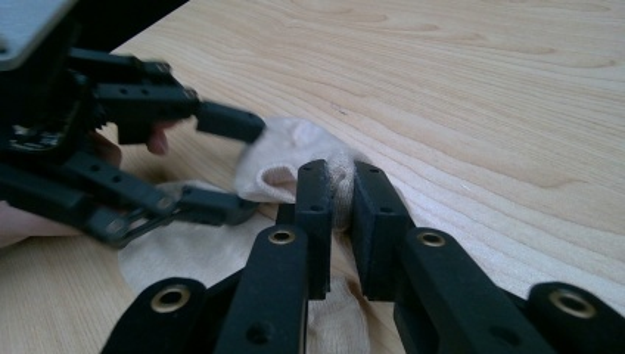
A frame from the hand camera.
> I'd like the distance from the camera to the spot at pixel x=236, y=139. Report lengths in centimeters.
Approximately 19.8cm
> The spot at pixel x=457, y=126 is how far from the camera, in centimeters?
Approximately 19.4cm
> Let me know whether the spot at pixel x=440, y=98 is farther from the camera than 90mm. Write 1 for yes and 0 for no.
1
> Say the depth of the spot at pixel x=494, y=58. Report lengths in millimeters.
Approximately 221mm
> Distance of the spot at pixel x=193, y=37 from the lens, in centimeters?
Approximately 36.1cm
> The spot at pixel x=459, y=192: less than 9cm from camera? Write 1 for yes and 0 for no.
0
